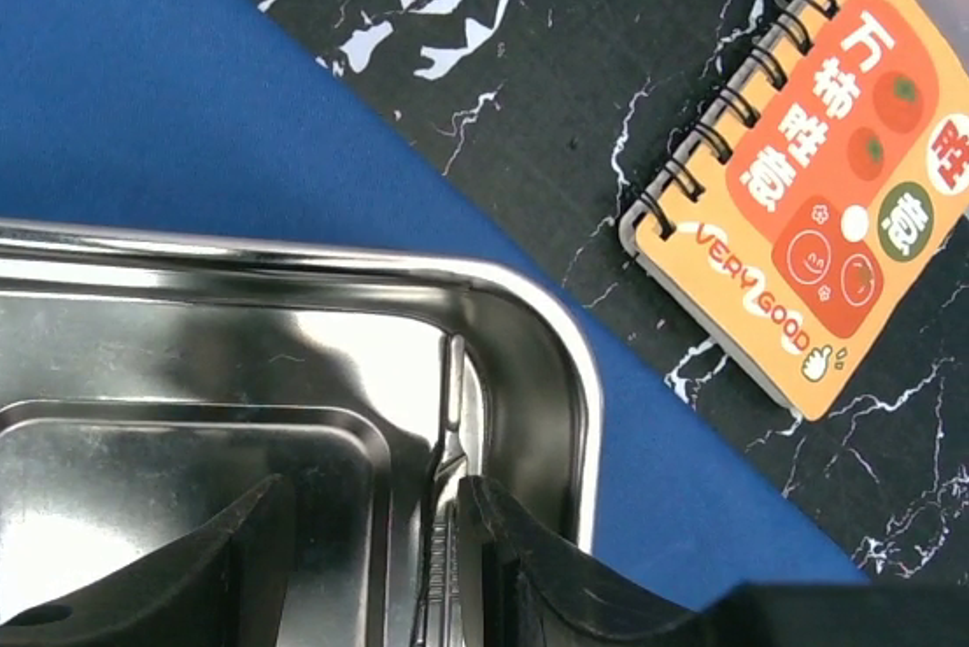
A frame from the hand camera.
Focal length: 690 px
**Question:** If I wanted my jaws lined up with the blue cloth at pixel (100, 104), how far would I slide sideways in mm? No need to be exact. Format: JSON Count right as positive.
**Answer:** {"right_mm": -57}

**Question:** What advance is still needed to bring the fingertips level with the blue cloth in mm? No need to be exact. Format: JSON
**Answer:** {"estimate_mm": 63}

